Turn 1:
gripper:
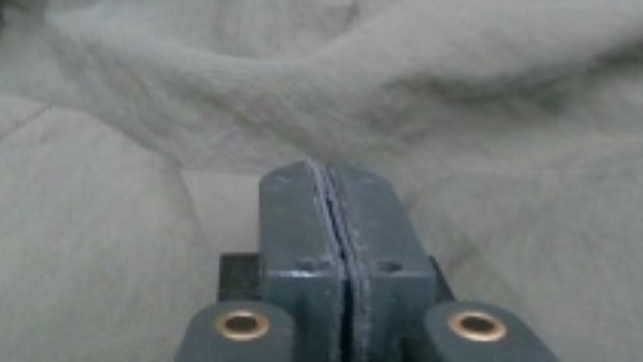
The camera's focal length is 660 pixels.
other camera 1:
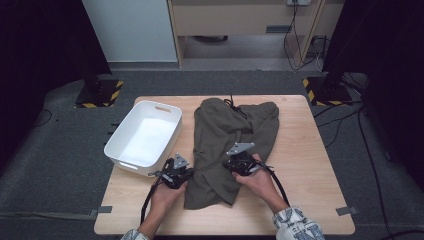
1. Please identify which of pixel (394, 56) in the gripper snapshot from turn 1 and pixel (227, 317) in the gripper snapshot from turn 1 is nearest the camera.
pixel (227, 317) in the gripper snapshot from turn 1
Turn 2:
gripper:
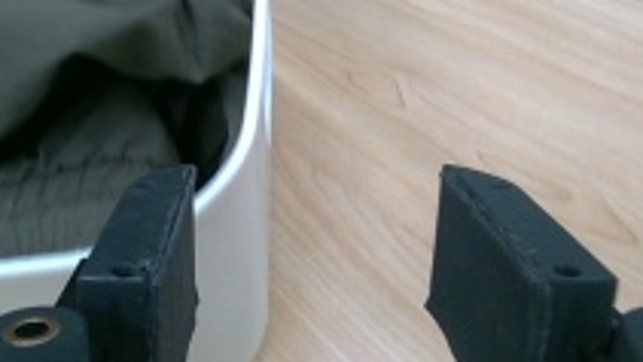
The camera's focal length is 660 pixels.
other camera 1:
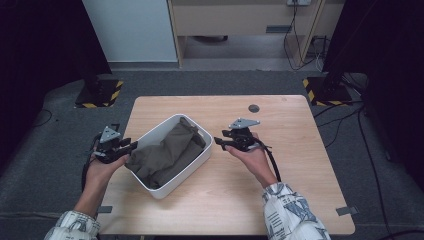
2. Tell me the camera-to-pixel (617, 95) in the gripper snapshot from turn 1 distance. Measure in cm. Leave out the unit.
14.5
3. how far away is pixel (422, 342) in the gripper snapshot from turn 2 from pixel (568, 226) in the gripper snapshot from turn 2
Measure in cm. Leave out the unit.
6.9
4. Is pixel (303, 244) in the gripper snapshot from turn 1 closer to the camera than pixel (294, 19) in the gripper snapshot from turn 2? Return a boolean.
true
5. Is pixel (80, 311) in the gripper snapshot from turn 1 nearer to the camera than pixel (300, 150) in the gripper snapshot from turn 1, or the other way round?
pixel (80, 311) in the gripper snapshot from turn 1
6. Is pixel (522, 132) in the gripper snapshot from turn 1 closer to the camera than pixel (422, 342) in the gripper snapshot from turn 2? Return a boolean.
true
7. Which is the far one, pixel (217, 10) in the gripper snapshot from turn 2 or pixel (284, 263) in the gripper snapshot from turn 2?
pixel (284, 263) in the gripper snapshot from turn 2
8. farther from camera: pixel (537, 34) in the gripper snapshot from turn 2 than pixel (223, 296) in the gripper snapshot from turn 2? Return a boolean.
true
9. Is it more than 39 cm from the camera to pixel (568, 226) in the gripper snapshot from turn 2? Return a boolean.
false
